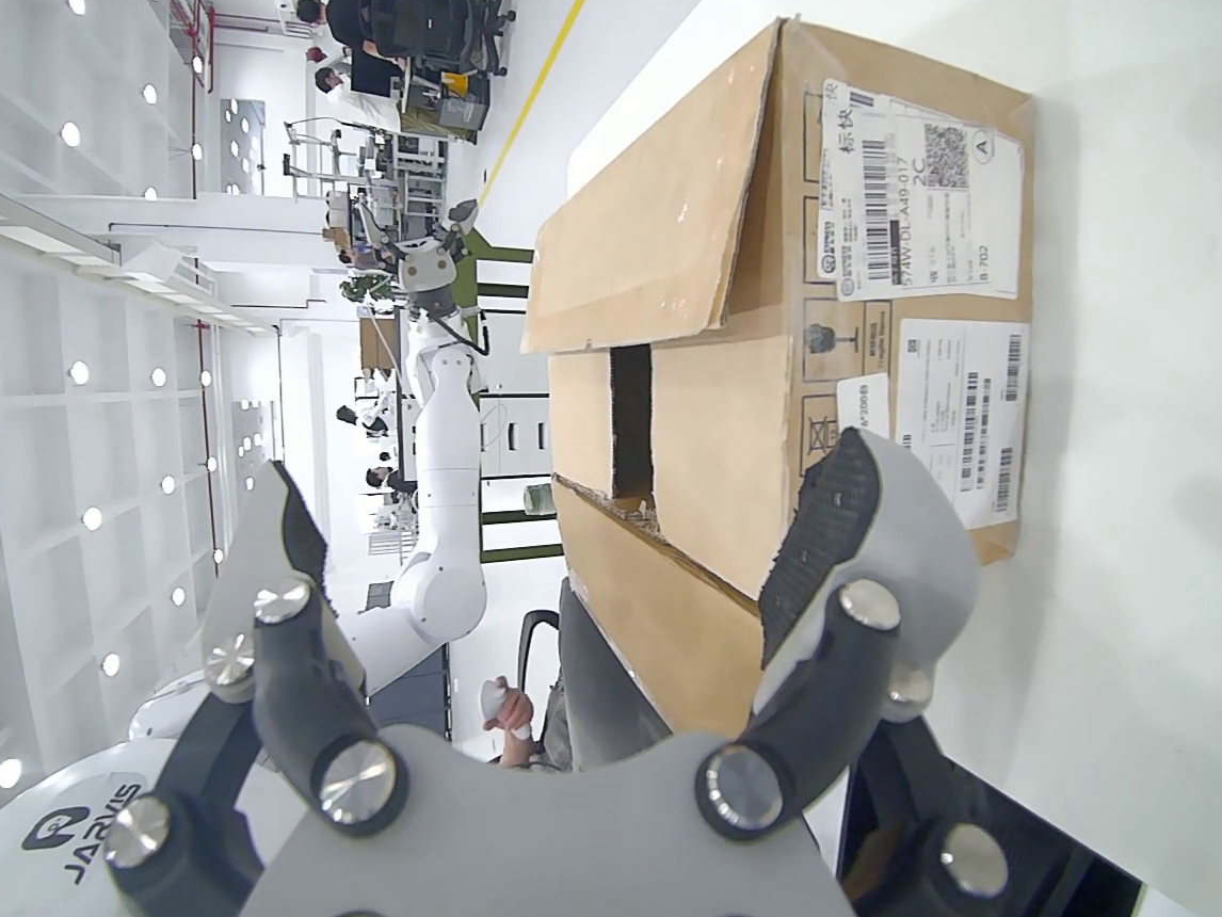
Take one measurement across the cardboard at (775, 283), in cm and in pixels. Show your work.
Real span: about 34.8 cm
Opposite edges: (578, 483), (979, 77)
Span in pixels = sqrt((979 - 578)^2 + (483 - 77)^2) = 571 px
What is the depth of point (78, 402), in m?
4.930
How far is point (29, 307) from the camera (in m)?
4.443
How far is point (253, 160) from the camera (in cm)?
604.4
